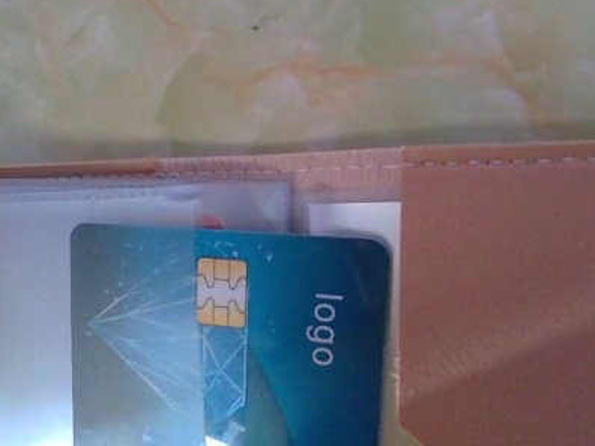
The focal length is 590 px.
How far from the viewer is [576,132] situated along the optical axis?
0.085 m

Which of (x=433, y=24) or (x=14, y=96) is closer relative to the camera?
(x=433, y=24)

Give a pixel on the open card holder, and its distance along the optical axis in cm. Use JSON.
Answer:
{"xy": [546, 346], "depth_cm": 8.5}

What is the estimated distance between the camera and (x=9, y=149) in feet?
0.407

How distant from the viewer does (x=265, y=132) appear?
102 mm

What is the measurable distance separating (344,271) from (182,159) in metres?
0.037

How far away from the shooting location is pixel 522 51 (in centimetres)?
8.7

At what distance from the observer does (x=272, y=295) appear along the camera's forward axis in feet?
0.308

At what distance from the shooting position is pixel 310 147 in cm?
9.9

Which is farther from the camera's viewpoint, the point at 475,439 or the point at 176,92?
the point at 176,92

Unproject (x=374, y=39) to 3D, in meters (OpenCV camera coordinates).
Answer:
(0.012, -0.029, 0.095)

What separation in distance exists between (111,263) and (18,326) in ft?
0.088

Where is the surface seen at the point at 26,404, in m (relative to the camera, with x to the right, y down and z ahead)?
(-0.055, 0.037, 0.114)

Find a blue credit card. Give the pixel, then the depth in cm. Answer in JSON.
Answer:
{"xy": [298, 329], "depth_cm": 9.3}

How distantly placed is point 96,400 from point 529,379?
0.076m

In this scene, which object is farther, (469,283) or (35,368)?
(35,368)

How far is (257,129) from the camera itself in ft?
0.337

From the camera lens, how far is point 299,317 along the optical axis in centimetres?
9.3

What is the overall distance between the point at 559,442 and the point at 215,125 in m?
0.076
